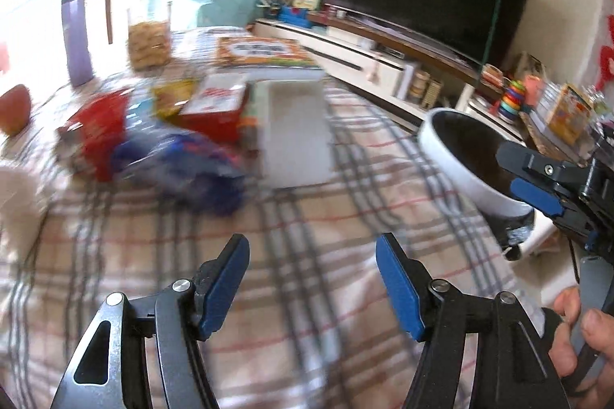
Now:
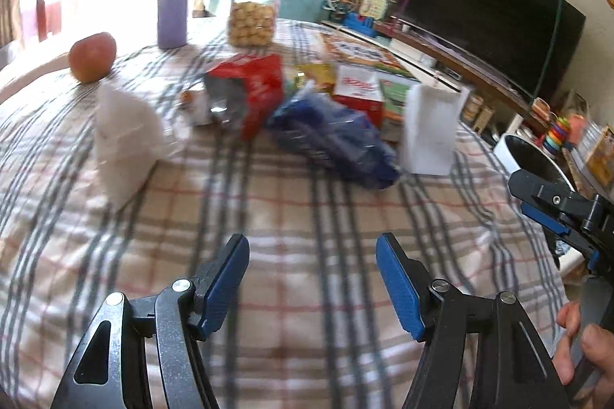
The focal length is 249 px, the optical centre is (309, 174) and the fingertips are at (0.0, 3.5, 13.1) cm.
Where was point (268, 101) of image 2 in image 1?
[105, 143]
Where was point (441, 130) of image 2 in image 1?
[303, 130]
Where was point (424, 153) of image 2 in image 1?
[283, 162]
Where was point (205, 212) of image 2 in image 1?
[75, 259]
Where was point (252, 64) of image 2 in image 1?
[94, 107]
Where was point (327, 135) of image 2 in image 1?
[151, 169]
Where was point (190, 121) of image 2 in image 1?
[70, 168]
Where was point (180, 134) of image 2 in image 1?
[59, 184]
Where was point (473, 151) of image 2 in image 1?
[381, 141]
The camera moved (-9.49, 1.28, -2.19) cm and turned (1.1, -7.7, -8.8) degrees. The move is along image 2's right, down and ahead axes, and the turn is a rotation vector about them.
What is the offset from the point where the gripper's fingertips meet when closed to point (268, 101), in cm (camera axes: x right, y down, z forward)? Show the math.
In image 1: (105, 143)
Lens distortion: too large to triangulate
Estimated depth ≈ 17.7 cm
Right of the camera ≈ -3.0 cm
Down from the camera ≈ -5.4 cm
From the fingertips = (right, down, depth) - fingertips = (-3.0, -5.4, 17.7) - (0.0, 3.5, 13.1) = (-3.0, -8.9, 4.6) cm
Is that point where the fingertips would close? no
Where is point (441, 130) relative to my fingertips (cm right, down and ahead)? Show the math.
In image 1: (303, 130)
Lens distortion: too large to triangulate
Estimated depth ≈ 20.1 cm
Right of the camera ≈ 11.9 cm
Down from the camera ≈ -4.0 cm
From the fingertips = (right, down, depth) - fingertips = (11.9, -4.0, 20.1) - (0.0, 3.5, 13.1) = (11.9, -7.5, 7.0) cm
Is that point where the fingertips would close? no
